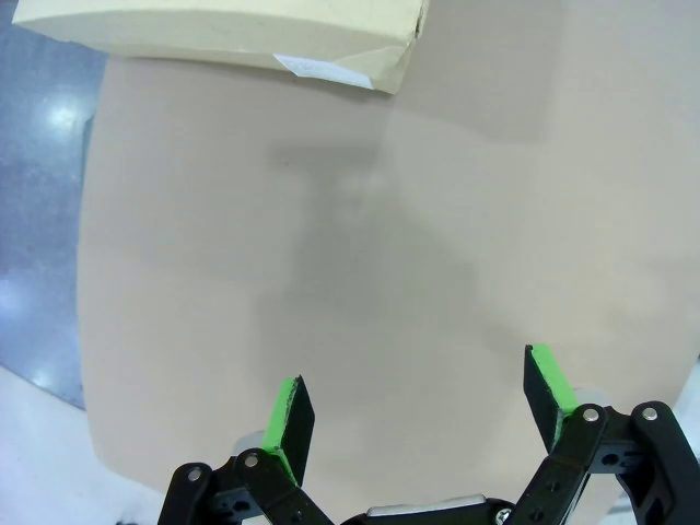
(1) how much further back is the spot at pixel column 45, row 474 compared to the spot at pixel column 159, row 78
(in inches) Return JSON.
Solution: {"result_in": 51.7}
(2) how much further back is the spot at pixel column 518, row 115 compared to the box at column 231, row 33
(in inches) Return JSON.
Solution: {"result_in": 3.6}
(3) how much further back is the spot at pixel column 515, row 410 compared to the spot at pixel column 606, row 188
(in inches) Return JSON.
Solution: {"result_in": 1.9}
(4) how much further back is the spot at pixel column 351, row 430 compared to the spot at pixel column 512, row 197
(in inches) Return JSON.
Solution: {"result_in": 2.0}
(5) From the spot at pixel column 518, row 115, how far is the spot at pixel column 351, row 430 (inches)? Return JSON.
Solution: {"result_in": 11.0}
